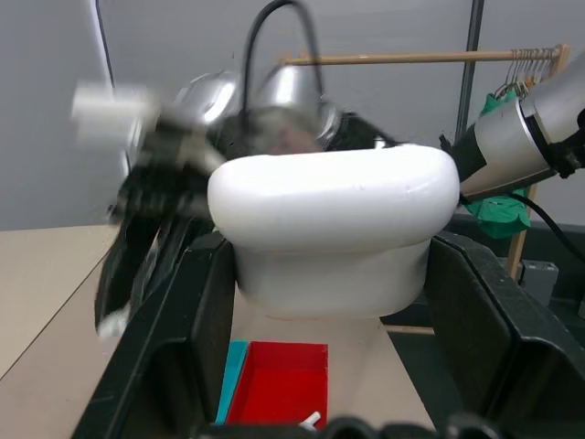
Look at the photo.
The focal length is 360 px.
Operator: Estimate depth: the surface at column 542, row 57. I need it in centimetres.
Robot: approximately 76.8 cm
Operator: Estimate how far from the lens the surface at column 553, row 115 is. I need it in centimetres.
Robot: approximately 25.4 cm
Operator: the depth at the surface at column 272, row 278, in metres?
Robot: approximately 0.091 m
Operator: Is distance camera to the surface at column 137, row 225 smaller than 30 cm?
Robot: yes
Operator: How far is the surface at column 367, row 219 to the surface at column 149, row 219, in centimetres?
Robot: approximately 12.7 cm
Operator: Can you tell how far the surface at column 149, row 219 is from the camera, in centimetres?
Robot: approximately 17.1 cm
